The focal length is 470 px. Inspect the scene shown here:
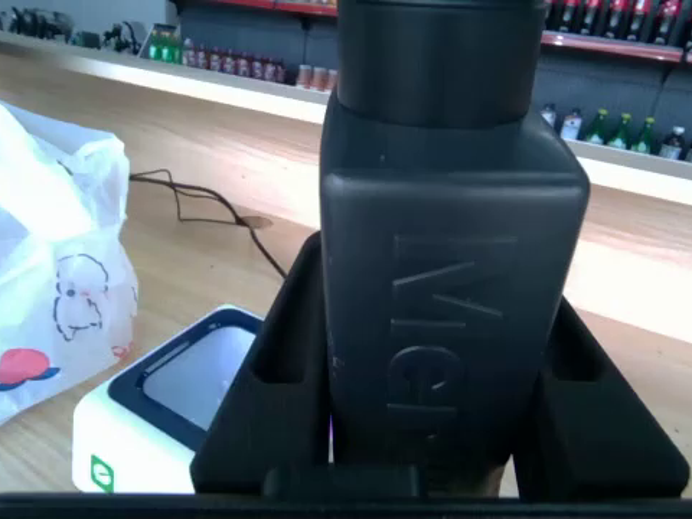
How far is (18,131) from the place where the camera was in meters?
0.38

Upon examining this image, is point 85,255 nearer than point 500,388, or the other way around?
point 500,388

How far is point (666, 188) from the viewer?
33.4 cm

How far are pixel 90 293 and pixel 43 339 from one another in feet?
0.16

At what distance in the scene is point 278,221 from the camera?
64.7 cm

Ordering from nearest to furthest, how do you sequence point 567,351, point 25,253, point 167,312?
point 567,351 → point 25,253 → point 167,312

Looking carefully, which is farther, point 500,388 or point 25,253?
point 25,253

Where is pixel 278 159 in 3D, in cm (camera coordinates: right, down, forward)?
(-8.7, -13.2, 62.8)

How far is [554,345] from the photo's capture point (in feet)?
0.30

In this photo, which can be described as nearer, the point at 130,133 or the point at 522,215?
the point at 522,215

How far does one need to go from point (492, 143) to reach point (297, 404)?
4.9 centimetres

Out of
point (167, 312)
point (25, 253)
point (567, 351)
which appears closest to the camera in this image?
point (567, 351)

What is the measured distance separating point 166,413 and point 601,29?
1414mm

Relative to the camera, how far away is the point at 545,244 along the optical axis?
0.205ft

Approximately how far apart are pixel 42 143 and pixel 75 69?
263 mm

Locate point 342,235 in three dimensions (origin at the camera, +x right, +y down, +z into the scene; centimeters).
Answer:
(0.0, -0.3, 6.3)

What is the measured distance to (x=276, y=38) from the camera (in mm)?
2325

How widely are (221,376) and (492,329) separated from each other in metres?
0.21

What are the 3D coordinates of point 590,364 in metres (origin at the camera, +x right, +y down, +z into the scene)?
(0.044, 0.019, 0.082)

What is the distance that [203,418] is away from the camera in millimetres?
228

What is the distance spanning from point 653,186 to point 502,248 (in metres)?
0.35

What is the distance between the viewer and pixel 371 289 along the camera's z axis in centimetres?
6.7

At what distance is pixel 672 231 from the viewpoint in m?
0.42
